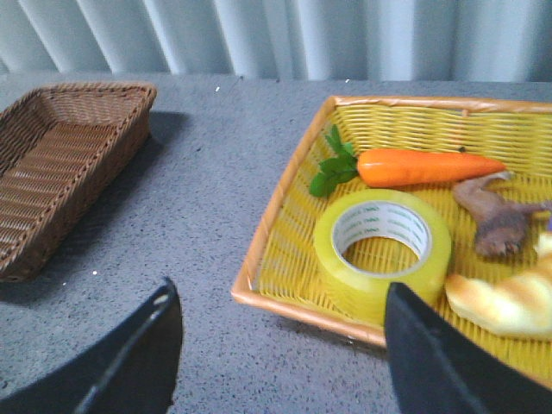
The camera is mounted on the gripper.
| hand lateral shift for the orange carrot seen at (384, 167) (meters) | right: 0.112 |
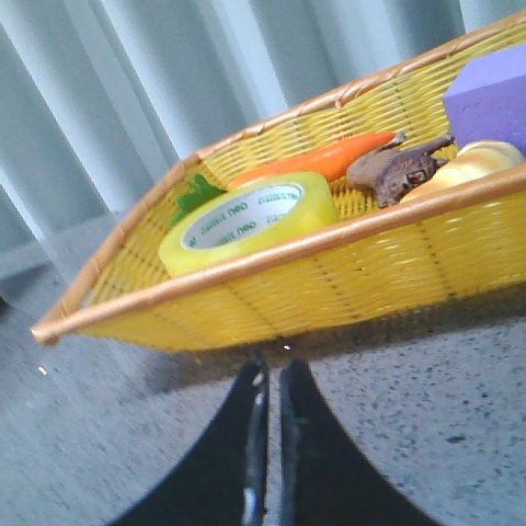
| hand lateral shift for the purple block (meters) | right: 0.142 |
